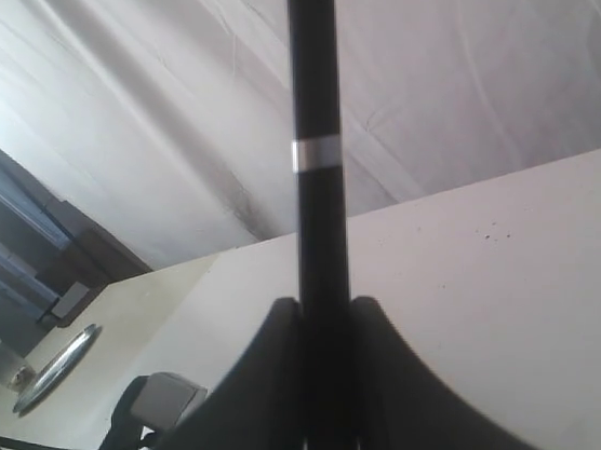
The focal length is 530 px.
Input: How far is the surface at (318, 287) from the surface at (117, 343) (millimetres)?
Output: 1113mm
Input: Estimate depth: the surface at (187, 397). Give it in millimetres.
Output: 275mm
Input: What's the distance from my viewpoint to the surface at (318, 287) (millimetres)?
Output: 102mm
